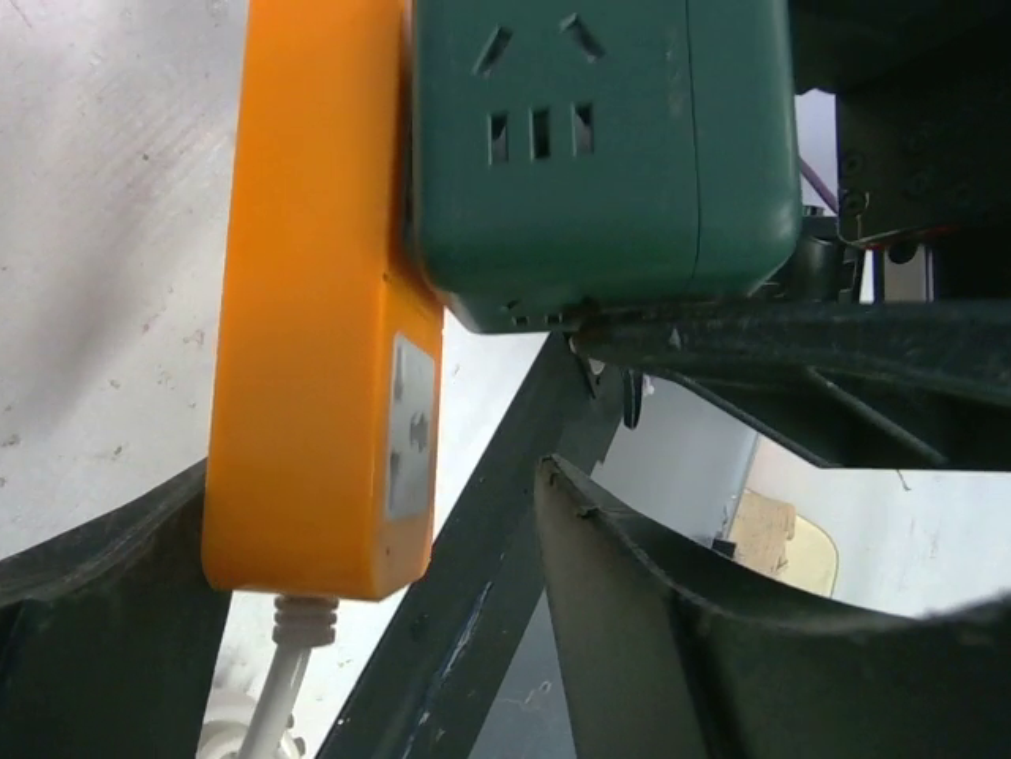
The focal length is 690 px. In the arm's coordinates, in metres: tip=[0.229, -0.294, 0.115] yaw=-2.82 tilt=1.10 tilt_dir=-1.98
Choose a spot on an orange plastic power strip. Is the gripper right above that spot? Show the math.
Orange plastic power strip: pixel (326, 399)
Where the gripper would land: (129, 406)
Gap right in the picture ≈ -0.033 m (measured parallel to the ground, though from here the point appears right of the landing spot)
Gap up in the picture ≈ 0.021 m
Picture right, in the arm's axes = (cos(yaw), sin(yaw)) = (cos(-2.82), sin(-2.82)) = (-0.949, -0.316)
Picture up, in the arm's axes = (-sin(yaw), cos(yaw)) = (0.316, -0.949)
Move = gap right · picture right + gap up · picture up = -0.033 · (-0.949, -0.316) + 0.021 · (0.316, -0.949) = (0.038, -0.010) m
Goal = tip + move = (0.229, -0.294) + (0.038, -0.010) = (0.267, -0.304) m
Distance to move = √(0.038² + (-0.010)²) = 0.039 m
Lined up (within 0.02 m)? 0.039 ≥ 0.02, so no
